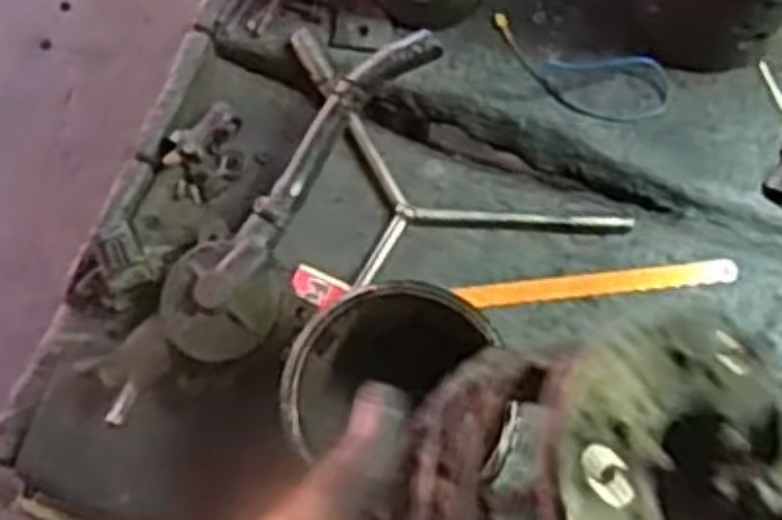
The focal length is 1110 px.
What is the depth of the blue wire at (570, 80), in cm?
67.8
